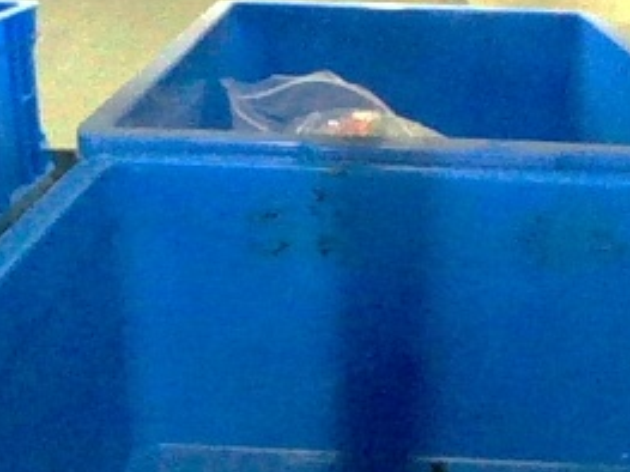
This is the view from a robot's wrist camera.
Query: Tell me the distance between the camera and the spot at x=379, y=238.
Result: 45.4 cm.
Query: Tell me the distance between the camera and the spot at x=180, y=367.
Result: 47.8 cm.
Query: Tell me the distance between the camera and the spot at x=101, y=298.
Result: 44.0 cm.
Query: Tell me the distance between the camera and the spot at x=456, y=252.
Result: 45.4 cm.
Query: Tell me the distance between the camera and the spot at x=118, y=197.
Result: 45.2 cm.
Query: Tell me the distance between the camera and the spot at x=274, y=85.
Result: 72.6 cm.
